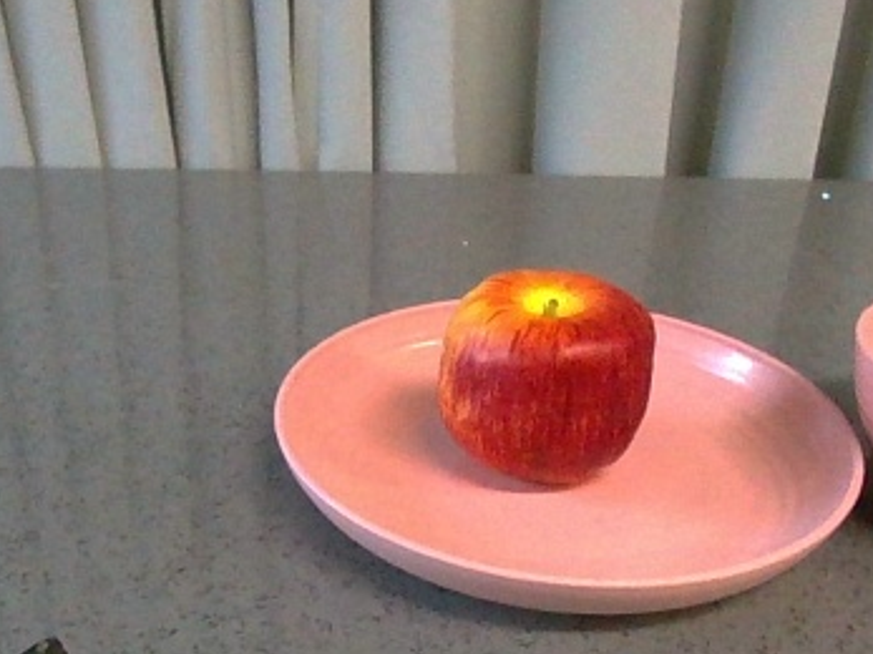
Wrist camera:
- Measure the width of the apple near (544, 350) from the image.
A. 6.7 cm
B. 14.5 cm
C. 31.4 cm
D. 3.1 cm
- A.
